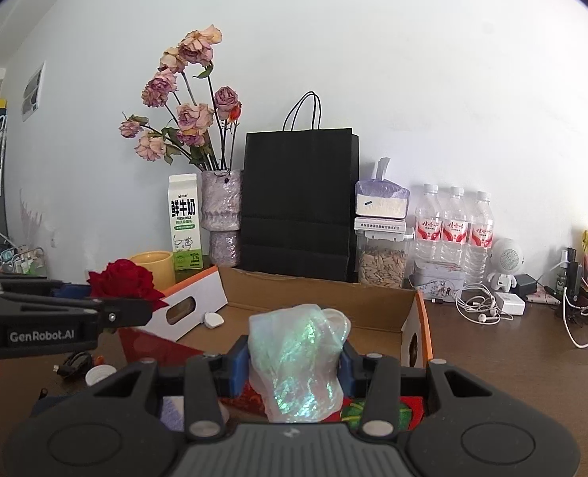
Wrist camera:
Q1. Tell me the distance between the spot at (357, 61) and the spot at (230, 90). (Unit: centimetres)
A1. Roughly 31.5 centimetres in a straight line.

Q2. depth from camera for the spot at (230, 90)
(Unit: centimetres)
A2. Approximately 55.6 centimetres.

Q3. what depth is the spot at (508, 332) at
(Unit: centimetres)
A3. 38.5 centimetres or so.

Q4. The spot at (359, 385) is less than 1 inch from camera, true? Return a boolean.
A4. false

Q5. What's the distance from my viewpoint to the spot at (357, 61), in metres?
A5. It's roughly 0.616 metres from the lens.

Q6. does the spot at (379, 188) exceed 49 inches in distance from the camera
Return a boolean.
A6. false

